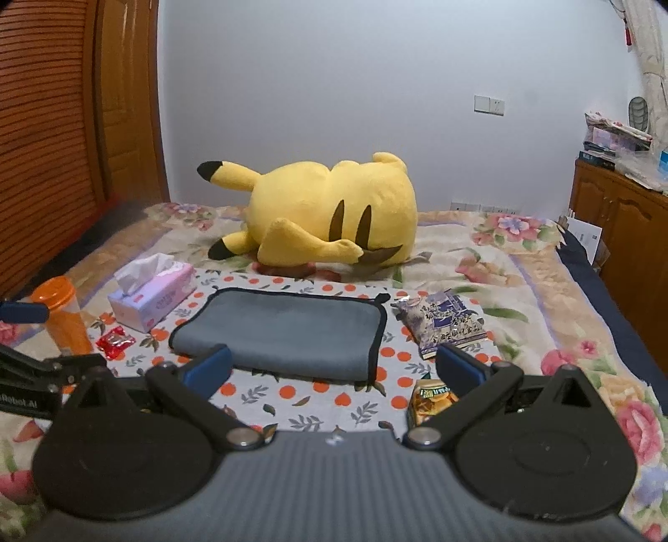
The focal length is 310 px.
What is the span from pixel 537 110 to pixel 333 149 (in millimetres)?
1202

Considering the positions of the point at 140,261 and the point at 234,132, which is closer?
the point at 140,261

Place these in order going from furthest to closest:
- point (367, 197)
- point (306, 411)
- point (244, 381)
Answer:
point (367, 197) > point (244, 381) > point (306, 411)

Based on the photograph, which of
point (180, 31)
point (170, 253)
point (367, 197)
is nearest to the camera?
point (367, 197)

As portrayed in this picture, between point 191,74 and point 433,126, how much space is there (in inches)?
58.97

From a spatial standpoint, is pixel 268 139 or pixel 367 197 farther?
pixel 268 139

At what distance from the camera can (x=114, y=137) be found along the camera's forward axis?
129.0cm

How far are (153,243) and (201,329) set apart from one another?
1.642 ft

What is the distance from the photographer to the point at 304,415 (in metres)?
0.335

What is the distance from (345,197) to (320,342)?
332 millimetres

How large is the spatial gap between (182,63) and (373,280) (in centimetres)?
189.5

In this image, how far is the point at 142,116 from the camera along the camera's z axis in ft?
4.788

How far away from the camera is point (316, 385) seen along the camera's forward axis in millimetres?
376

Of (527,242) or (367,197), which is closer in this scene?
(367,197)

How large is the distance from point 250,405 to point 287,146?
5.224 ft

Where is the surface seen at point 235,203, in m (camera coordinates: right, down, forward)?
(-0.635, -0.450, 1.868)

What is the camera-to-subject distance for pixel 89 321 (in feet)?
1.491

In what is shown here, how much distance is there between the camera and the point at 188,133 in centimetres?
168.9

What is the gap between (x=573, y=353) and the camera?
414 mm

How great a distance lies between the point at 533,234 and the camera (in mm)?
806

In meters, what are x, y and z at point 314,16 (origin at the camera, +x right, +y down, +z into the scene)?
(-0.115, -1.403, 1.244)

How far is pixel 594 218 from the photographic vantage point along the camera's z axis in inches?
46.74

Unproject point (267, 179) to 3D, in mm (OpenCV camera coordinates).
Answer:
(-153, -214, 666)
